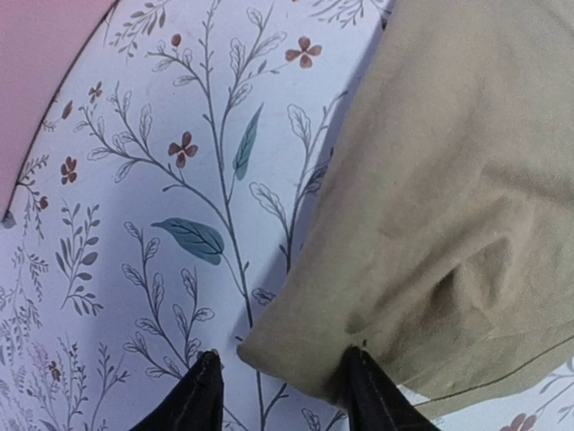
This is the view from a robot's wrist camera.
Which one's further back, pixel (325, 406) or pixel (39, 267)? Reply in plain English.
Pixel (39, 267) sits farther back.

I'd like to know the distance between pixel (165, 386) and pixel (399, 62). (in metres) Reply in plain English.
My estimate is 0.164 metres.

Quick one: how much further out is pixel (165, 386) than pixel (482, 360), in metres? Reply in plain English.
Looks like 0.034 metres.

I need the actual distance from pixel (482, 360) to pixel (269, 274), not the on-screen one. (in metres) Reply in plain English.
Looks like 0.083 metres.

